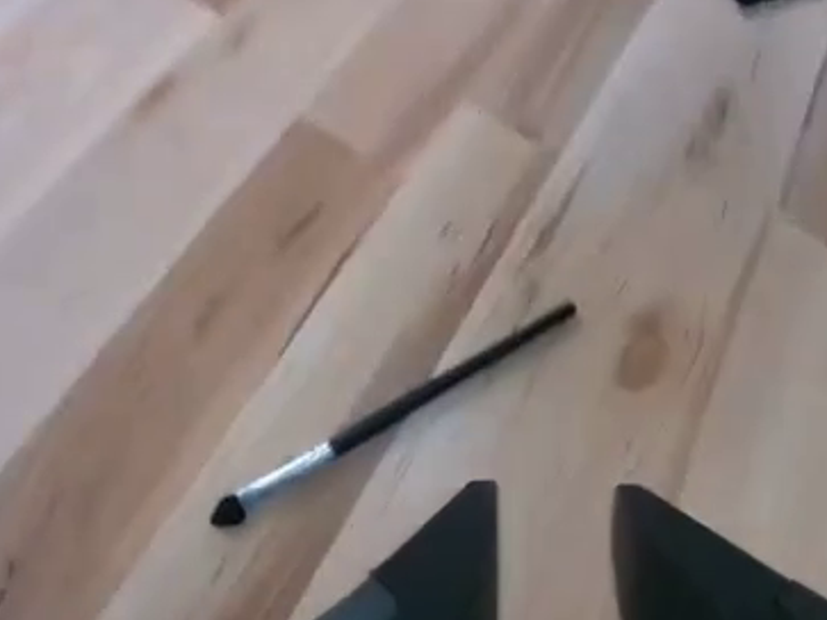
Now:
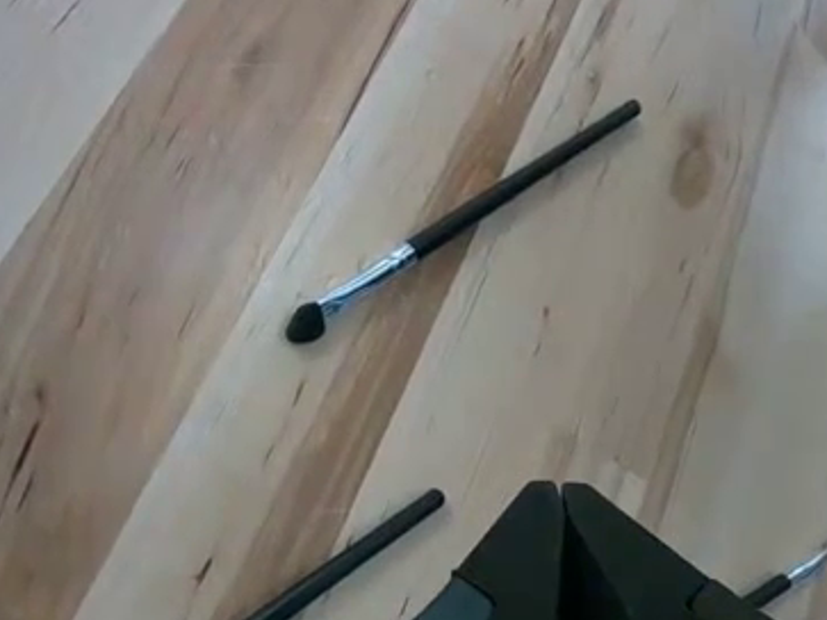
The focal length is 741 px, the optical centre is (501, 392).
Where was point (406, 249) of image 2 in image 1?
[326, 446]
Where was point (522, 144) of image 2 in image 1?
[453, 350]
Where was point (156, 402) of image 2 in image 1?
[98, 575]
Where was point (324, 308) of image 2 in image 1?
[243, 498]
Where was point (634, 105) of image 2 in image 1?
[568, 307]
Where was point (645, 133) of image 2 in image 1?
[588, 327]
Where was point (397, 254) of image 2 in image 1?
[318, 450]
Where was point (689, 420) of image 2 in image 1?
hidden
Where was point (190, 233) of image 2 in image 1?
[144, 443]
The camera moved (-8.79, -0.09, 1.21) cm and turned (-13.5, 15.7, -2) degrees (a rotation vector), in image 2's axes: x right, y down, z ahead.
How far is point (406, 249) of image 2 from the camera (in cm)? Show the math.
Same point in image 1: (326, 446)
Lens distortion: small
With the camera's turn undone = (326, 446) rotated by (13.5, -15.7, 2) degrees = (87, 254)
Parallax in x = 87 − 406 = -319 px
Pixels from centre = 87 − 501 = -414 px
Depth = (focal length × move right − pixels from centre × move ahead) / parallax = (741 × (-8.79) − (-414) × 1.21) / (-319) = (-6513.39 − (-500.94)) / (-319) = -6012.45 / (-319) = 18.8 cm
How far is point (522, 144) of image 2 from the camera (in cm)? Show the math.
Same point in image 1: (453, 350)
Lens distortion: small
With the camera's turn undone = (453, 350) rotated by (13.5, -15.7, 2) degrees = (237, 154)
Parallax in x = 237 − 522 = -285 px
Pixels from centre = 237 − 501 = -264 px
Depth = (focal length × move right − pixels from centre × move ahead) / parallax = (741 × (-8.79) − (-264) × 1.21) / (-285) = (-6513.39 − (-319.44)) / (-285) = -6193.95 / (-285) = 21.7 cm
